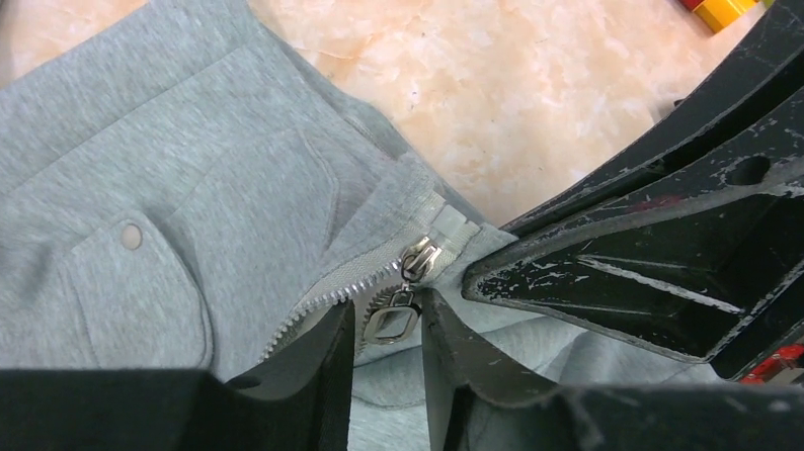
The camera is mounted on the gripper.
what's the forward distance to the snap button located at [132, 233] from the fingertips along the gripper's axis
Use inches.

3.5 inches along the approach axis.

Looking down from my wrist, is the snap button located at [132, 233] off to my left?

Yes

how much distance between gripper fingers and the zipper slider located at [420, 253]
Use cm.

My estimate: 2.3 centimetres.

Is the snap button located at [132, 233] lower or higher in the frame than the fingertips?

In the frame, the snap button located at [132, 233] appears higher than the fingertips.

